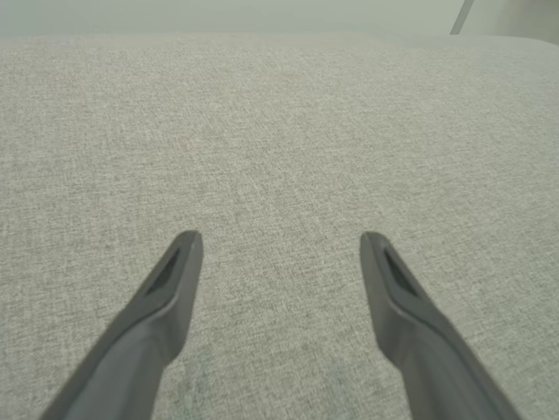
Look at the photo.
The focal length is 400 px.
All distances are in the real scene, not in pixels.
What's the as-the-crow-flies distance from the point at (310, 338) to the point at (421, 85)? Roughly is fine. Approximately 24 cm
Is the point at (271, 370) located more distant from the camera compared to the point at (30, 56)? Yes or no? No
Distance between the point at (218, 122) and the point at (34, 207) please
Roughly is fine. Approximately 10 cm
Measure how far the point at (195, 69) and the point at (30, 56) are from each other. Roughly is fine. Approximately 11 cm
Tell me: the point at (218, 122) or the point at (195, 69), which is nearer the camera? The point at (218, 122)
is the point at (421, 85) closer than 20 cm to the camera
Yes or no? No
Camera-to-point at (34, 207) range? Roughly is fine. Approximately 16 cm
If I'm looking through this camera, how far away is the point at (310, 338)? Roughly is fine. Approximately 14 cm
